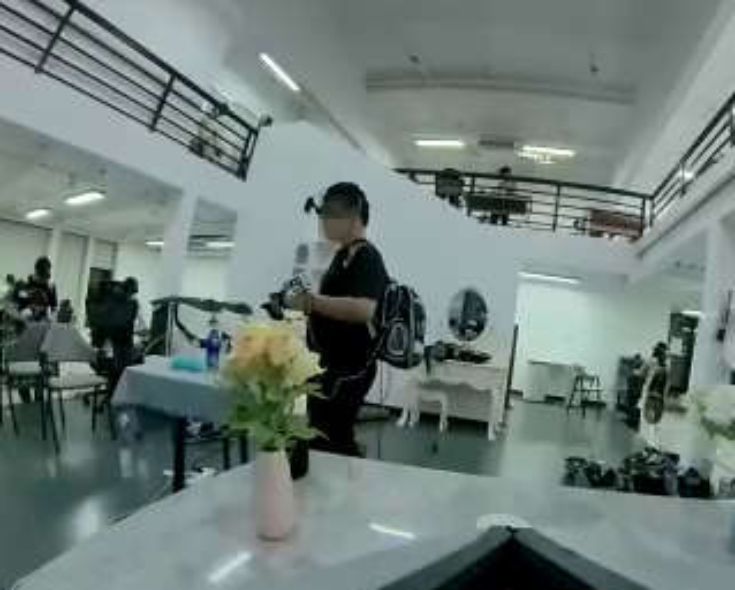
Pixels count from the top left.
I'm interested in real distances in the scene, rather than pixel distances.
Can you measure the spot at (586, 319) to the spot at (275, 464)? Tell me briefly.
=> ~543 cm
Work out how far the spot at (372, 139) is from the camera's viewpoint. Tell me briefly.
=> Looks like 694 cm.
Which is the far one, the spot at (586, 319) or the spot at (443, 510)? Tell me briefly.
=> The spot at (586, 319) is the farther one.
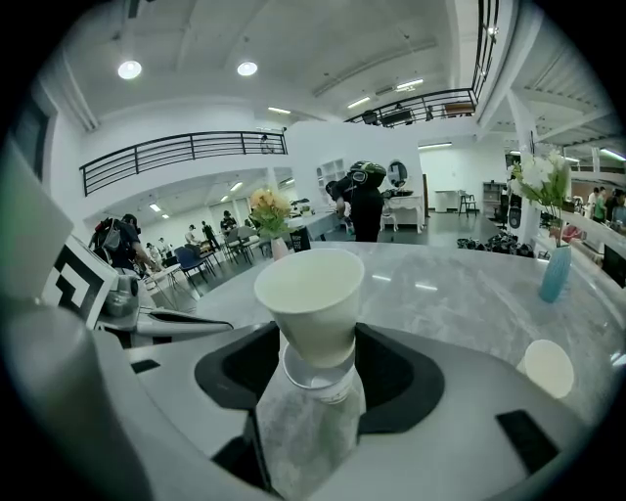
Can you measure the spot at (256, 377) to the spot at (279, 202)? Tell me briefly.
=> ~46 cm
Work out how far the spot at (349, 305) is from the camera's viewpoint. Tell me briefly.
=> Looks like 7 cm.
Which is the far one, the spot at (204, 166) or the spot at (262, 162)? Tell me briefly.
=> The spot at (262, 162) is the farther one.
